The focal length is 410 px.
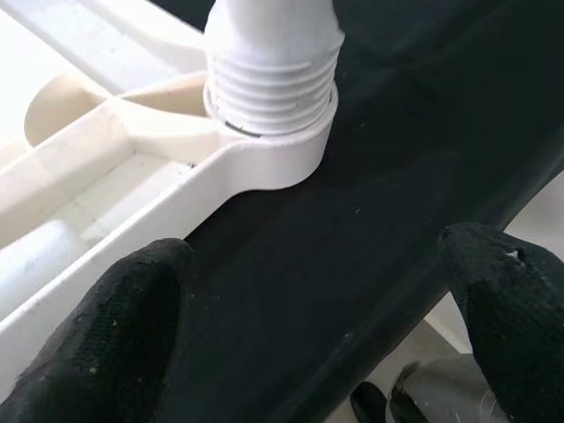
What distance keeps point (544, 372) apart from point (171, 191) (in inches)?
6.02

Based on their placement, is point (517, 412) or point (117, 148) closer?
point (517, 412)

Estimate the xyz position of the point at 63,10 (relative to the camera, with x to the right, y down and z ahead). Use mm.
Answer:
(-157, -145, 296)

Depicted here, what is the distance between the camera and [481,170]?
9.75 inches

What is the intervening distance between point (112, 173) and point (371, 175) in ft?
0.485

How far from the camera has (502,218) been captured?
9.31 inches

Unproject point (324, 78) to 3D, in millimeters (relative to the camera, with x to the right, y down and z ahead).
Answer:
(20, -61, 187)

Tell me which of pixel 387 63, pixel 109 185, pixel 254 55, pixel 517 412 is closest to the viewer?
pixel 517 412

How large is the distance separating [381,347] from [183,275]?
14.3cm

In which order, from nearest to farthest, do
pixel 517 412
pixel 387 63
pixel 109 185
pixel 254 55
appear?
pixel 517 412 < pixel 254 55 < pixel 109 185 < pixel 387 63

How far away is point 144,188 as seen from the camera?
0.741 ft

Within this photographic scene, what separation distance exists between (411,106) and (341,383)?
18.0cm

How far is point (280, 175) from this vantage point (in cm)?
22.4

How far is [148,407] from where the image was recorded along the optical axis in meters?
0.069

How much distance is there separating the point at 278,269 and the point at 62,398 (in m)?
0.160

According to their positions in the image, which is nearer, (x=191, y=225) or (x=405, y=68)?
(x=191, y=225)

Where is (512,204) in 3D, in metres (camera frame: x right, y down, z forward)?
(0.138, -0.004, 0.241)

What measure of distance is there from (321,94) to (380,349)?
5.04 inches

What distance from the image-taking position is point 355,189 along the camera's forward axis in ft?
0.783

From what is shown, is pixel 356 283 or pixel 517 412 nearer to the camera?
pixel 517 412

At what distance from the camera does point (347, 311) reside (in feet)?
0.678

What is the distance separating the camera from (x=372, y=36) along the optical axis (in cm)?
30.7

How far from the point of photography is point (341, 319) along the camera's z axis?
205 mm
